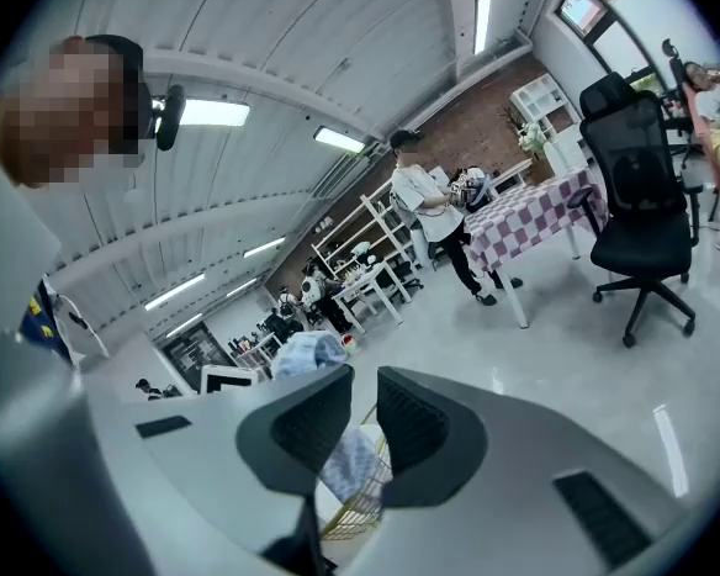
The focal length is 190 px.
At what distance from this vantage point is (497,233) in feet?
2.89

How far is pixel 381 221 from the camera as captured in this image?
389.6cm

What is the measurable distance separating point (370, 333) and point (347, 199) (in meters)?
3.53

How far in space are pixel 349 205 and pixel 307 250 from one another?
182.9 cm

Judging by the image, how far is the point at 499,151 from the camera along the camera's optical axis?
267.3cm

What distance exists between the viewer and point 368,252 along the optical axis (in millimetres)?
3183

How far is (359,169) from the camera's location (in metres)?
3.94

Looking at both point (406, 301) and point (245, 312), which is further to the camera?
point (245, 312)

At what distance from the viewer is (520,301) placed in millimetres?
1292

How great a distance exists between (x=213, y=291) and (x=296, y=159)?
4.41 metres

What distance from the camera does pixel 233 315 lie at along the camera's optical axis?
15.983 feet

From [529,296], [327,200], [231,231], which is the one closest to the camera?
[529,296]

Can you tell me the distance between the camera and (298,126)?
6.382ft

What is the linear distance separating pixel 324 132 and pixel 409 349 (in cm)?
281.9

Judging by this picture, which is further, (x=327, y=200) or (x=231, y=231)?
(x=327, y=200)

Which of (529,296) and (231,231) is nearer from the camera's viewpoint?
(529,296)

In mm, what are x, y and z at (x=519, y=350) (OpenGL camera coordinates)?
(1066, -439, -986)

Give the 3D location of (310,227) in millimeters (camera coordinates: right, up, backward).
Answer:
(-1483, 1776, -5211)

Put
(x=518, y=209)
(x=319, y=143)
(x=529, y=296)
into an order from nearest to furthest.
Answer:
1. (x=518, y=209)
2. (x=529, y=296)
3. (x=319, y=143)

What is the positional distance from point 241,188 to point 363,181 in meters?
2.87

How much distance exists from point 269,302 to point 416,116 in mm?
6183

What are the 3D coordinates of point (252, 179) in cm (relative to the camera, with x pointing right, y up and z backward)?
(-169.2, 166.5, -238.4)

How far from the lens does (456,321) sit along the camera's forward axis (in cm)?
174.7
